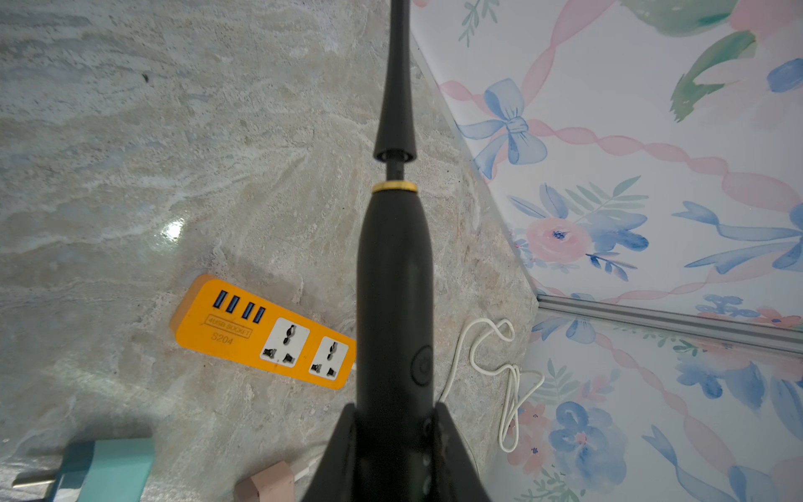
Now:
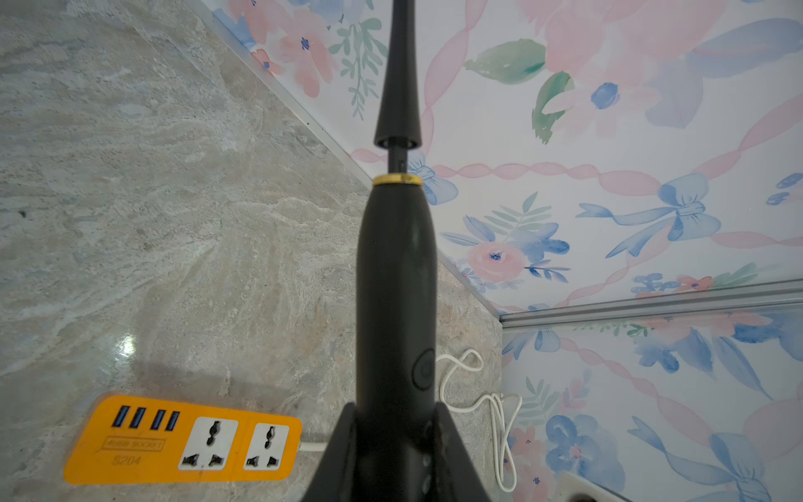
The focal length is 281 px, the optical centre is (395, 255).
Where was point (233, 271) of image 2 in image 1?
[317, 186]
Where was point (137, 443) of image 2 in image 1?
[231, 326]
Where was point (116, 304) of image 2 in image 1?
[217, 192]
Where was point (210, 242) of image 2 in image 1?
[302, 150]
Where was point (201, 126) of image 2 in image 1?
[308, 18]
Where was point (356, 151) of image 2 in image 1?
[448, 83]
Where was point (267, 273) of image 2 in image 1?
[346, 197]
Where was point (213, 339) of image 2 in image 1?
[294, 248]
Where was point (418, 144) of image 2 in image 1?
moved
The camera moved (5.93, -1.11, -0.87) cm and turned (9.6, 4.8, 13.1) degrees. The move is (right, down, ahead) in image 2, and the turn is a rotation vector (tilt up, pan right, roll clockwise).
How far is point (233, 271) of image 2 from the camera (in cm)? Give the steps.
Match in image 1: (317, 186)
Lens distortion: small
With the camera's turn undone = (317, 186) rotated by (-9.6, -4.8, -13.1) degrees = (285, 255)
Parallax in x = 285 - 233 = 52 px
Pixels from centre = 285 - 395 = -110 px
Depth = (focal length * move right - pixels from centre * move ahead) / parallax = (281 * 5.93 - (-110) * (-0.87)) / 52 = (1666.33 - 95.7) / 52 = 1570.63 / 52 = 30.2 cm
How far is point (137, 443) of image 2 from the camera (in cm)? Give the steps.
Match in image 1: (231, 326)
Lens distortion: small, but non-square pixels can throw off triangulation
Depth: about 19.9 cm
